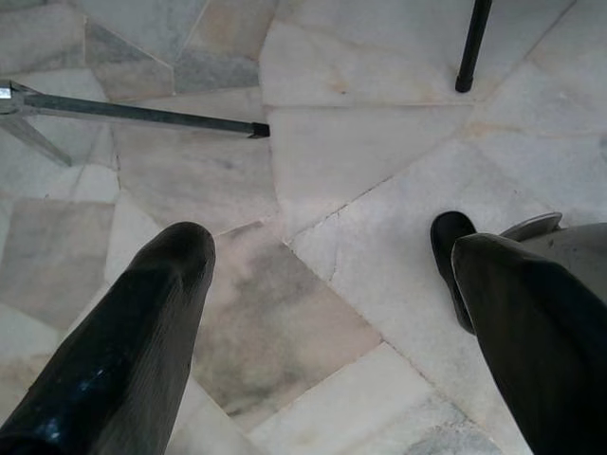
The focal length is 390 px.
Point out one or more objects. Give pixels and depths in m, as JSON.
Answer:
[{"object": "thin metal bar", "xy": [143, 114], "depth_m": 0.519}, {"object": "black chair leg", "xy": [471, 48], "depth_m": 0.530}]

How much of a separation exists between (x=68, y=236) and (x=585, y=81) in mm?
945

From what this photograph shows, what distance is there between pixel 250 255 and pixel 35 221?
47.7 cm

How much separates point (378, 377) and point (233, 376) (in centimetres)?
25.7

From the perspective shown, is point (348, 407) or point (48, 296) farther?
point (48, 296)

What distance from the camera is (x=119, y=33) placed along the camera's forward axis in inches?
28.68

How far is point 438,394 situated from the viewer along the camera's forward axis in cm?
61.2

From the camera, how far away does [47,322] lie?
78.9cm

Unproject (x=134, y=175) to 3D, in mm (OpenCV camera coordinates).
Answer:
(-331, -100, 724)

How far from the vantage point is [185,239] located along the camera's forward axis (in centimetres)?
8.8

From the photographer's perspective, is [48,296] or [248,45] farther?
[48,296]

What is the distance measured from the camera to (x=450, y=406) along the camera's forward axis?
0.61 m

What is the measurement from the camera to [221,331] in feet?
2.26

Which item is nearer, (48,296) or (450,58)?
(450,58)

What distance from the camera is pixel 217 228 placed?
689 millimetres

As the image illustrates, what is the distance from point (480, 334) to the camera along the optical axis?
0.299 feet

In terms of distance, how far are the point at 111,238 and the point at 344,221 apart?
455mm

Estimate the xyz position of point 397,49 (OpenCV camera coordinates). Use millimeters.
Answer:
(145, -290, 619)
